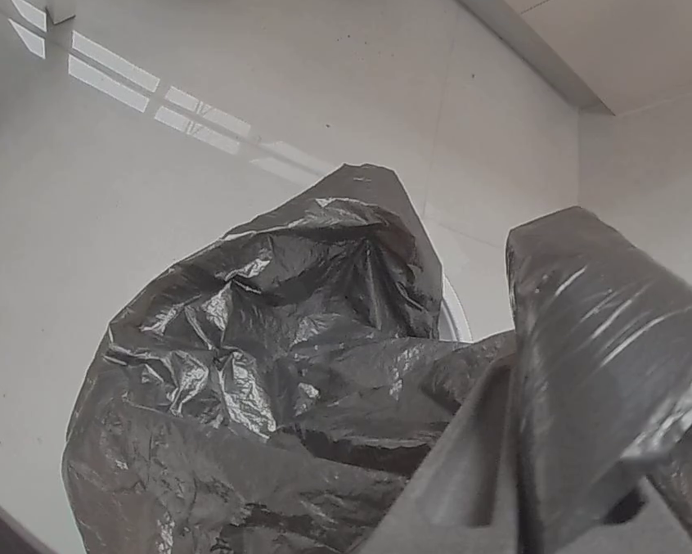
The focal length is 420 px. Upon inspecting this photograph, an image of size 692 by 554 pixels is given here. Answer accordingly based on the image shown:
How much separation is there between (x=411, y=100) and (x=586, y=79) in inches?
17.56

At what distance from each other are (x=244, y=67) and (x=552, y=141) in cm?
69.6

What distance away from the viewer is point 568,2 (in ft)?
1.82

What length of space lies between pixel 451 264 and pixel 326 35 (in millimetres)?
395

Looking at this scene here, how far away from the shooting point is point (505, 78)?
0.77 metres

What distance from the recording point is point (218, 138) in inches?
19.16

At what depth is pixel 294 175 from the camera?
1.763 ft

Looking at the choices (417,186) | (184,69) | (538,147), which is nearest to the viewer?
(184,69)

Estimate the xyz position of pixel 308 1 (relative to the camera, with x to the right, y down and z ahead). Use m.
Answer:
(-0.078, -0.372, 0.535)

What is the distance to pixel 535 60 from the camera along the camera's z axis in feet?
2.67

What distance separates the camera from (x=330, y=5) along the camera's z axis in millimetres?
555

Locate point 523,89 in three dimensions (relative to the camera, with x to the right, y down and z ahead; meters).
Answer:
(0.370, -0.400, 0.801)

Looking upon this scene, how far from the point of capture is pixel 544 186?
0.82 m

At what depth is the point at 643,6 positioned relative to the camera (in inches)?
19.42

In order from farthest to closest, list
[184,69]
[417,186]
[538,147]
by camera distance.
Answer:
[538,147] → [417,186] → [184,69]

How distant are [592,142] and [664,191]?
0.24 meters

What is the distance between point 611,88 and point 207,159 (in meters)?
0.82

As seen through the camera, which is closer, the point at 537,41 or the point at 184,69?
the point at 184,69

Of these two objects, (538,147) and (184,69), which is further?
(538,147)

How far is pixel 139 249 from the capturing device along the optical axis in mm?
447

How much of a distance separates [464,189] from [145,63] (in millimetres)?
503

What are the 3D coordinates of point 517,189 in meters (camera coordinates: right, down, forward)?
(0.327, -0.163, 0.774)
